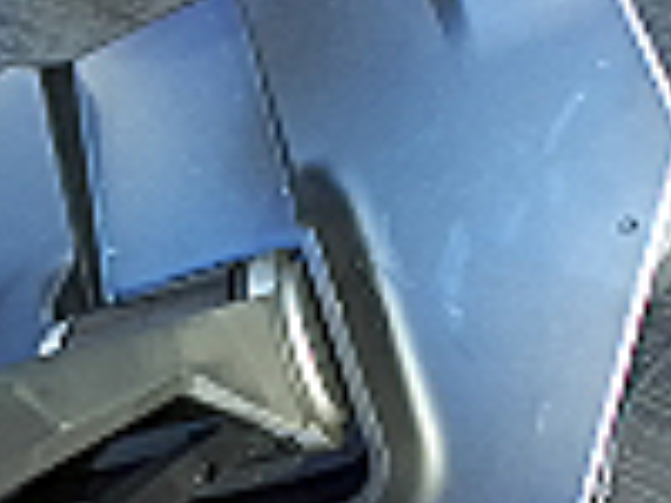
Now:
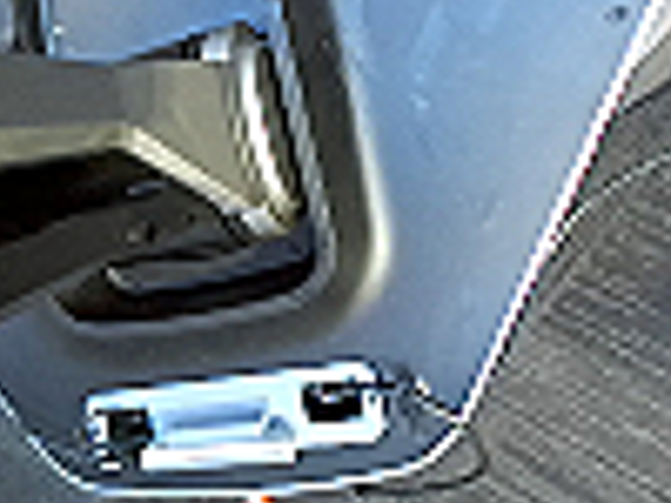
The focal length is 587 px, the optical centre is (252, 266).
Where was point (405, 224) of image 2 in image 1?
[455, 428]
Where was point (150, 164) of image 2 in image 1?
[209, 404]
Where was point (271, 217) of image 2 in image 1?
[320, 431]
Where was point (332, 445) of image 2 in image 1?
out of view
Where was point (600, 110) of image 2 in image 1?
[631, 311]
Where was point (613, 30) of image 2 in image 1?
[627, 239]
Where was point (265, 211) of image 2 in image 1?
[314, 428]
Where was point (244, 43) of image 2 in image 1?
[285, 271]
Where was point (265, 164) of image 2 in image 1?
[311, 381]
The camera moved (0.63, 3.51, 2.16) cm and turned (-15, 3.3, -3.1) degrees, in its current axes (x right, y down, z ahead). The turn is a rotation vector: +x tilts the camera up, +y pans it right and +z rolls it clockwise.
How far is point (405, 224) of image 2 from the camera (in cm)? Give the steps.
In image 1: (455, 428)
Lens distortion: small
Without the rotation = (455, 428) rotated by (15, -3.3, 3.1) degrees = (406, 278)
Parallax in y = 278 - 224 = 54 px
Pixels from centre = 278 - 266 = 12 px
Depth = (focal length · move down - pixels from centre · move ahead) / parallax = (587 · 3.51 - 12 · 2.16) / 54 = (2060.37 - 25.92) / 54 = 2034.45 / 54 = 37.7 cm
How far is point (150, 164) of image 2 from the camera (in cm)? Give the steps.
In image 1: (209, 404)
Lens distortion: small
Without the rotation = (209, 404) rotated by (15, -3.3, 3.1) degrees = (173, 245)
Parallax in y = 245 - 164 = 81 px
Pixels from centre = 245 - 266 = -21 px
Depth = (focal length · move down - pixels from centre · move ahead) / parallax = (587 · 3.51 - (-21) · 2.16) / 81 = (2060.37 - (-45.36)) / 81 = 2105.73 / 81 = 26.0 cm
